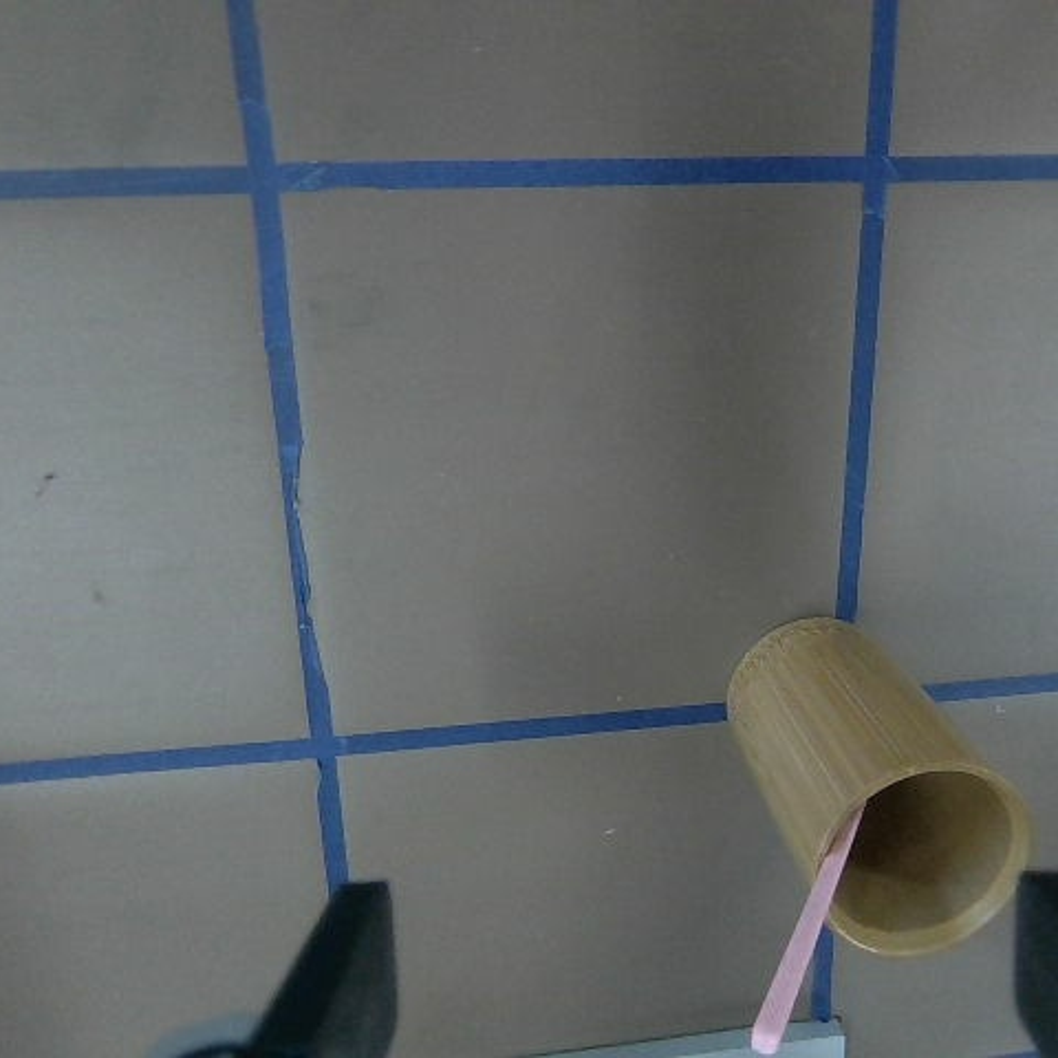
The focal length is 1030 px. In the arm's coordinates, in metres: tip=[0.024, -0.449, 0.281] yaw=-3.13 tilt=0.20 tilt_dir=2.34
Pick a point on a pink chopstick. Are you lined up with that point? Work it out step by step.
Pink chopstick: at (772, 1023)
Where the gripper would land: (553, 496)
Error right in the image ≈ 0.040 m
Error up in the image ≈ -0.103 m
Image right, in the arm's axes = (cos(yaw), sin(yaw)) = (cos(-3.13), sin(-3.13)) = (-1.000, -0.012)
Image up, in the arm's axes = (-sin(yaw), cos(yaw)) = (0.012, -1.000)
Move = error right × image right + error up × image up = 0.040 × (-1.000, -0.012) + (-0.103) × (0.012, -1.000) = (-0.041, 0.103) m
Target = tip + move = (0.024, -0.449) + (-0.041, 0.103) = (-0.017, -0.346) m
Distance to move = √((-0.041)² + 0.103²) = 0.111 m
Lined up (within 0.02 m)? 0.111 ≥ 0.02, so no
